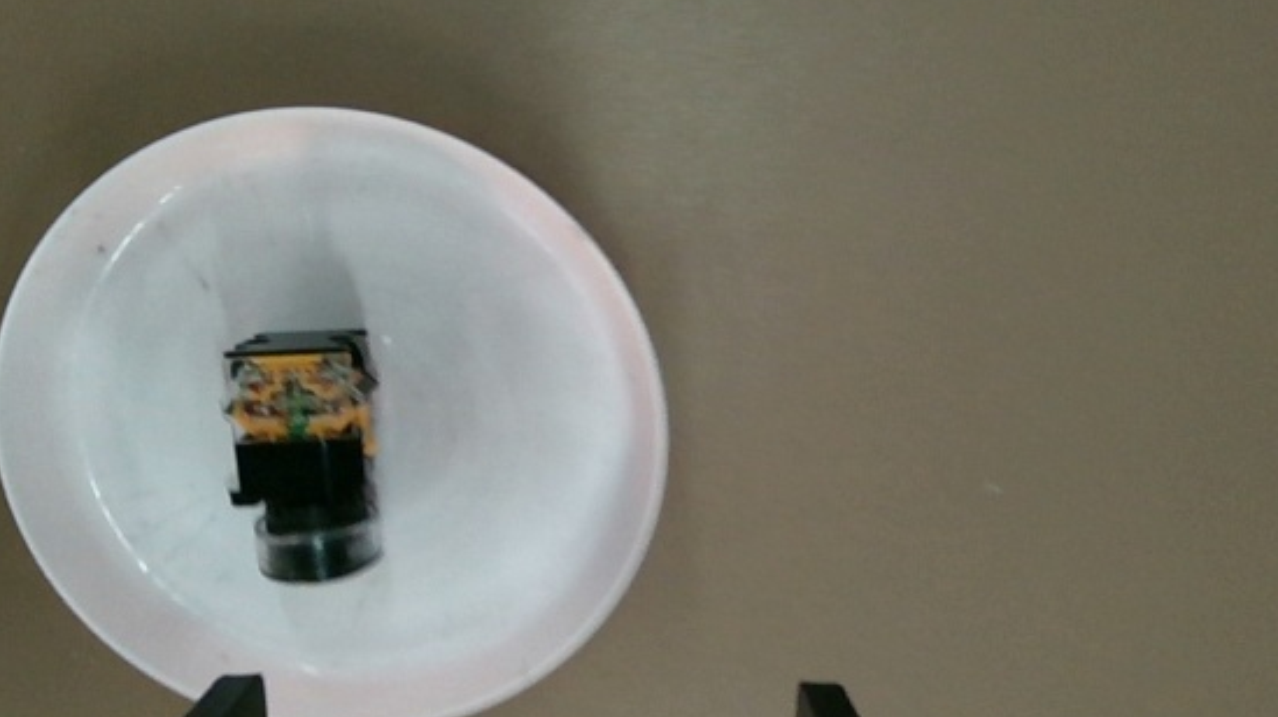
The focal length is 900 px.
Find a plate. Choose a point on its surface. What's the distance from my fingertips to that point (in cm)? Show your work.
Where the fingertips would meet: at (540, 704), depth ~ 16.4 cm
Plate: at (275, 219), depth ~ 24.8 cm
Forward = object depth - fingertip depth = 24.8 - 16.4 = 8.4 cm
Right of the fingertips ~ -7.9 cm
Down from the fingertips ~ -10.3 cm
Total distance = sqrt(forward**2 + right**2 + down**2) = sqrt(8.4**2 + (-7.9)**2 + (-10.3)**2) = 15.5 cm
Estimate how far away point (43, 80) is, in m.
0.238
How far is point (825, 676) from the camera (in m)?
0.303
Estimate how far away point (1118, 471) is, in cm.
28.8
